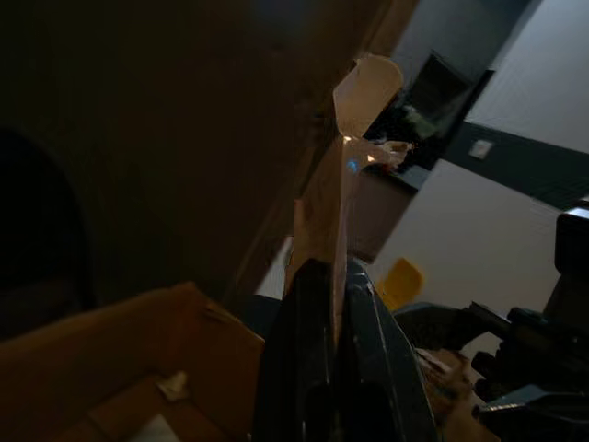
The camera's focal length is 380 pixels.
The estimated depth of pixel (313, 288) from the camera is 3 in.
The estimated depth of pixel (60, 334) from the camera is 14 in.
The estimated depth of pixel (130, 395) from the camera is 21 in.
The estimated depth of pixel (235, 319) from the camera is 21 in.
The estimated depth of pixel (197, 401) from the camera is 22 in.
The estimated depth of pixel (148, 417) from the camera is 20 in.
